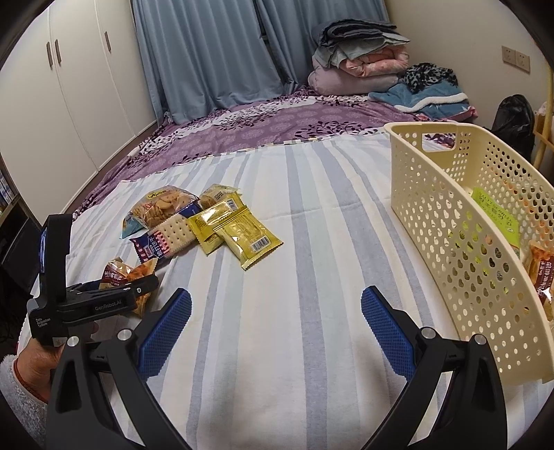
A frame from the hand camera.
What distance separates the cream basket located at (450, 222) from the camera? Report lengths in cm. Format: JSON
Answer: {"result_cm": 12}
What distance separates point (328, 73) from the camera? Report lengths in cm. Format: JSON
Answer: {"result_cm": 102}
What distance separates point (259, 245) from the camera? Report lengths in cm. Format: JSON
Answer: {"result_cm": 24}
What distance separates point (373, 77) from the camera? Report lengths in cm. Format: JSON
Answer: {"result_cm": 94}
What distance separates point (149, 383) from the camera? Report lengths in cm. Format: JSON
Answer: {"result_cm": 14}
